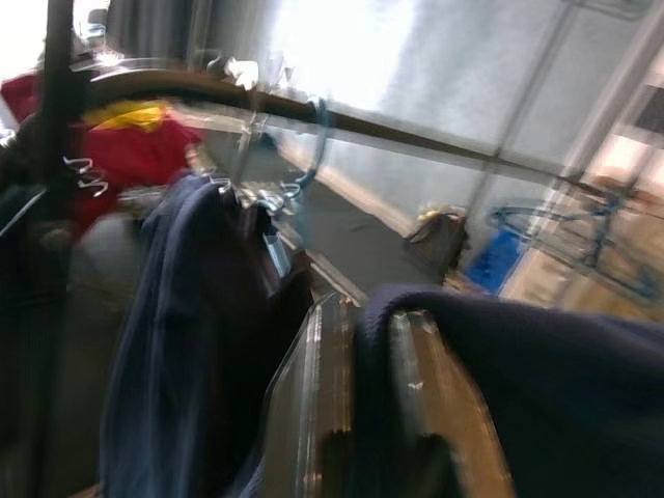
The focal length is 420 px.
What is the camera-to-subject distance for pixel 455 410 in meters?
0.067

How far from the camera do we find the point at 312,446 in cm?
6.2

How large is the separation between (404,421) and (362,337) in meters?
0.018

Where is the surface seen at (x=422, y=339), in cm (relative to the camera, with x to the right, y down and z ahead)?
(1.6, 1.7, 7.9)

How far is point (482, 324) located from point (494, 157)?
533mm

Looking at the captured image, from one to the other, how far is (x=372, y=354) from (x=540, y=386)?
0.048m

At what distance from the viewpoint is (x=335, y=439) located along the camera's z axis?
63mm

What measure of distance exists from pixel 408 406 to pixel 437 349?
0.045ft

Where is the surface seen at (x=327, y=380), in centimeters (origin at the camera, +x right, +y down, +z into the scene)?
(-0.2, 2.3, 7.1)

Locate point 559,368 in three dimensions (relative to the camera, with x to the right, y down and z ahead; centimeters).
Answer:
(5.2, 2.9, 10.0)

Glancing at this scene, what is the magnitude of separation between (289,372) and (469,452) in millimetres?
33

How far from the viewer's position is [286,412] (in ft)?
0.225

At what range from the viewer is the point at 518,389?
0.101m

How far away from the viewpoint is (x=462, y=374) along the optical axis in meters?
0.076

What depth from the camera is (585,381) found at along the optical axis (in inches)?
3.90

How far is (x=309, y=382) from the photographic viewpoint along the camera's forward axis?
0.071 metres

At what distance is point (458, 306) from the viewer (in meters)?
0.095
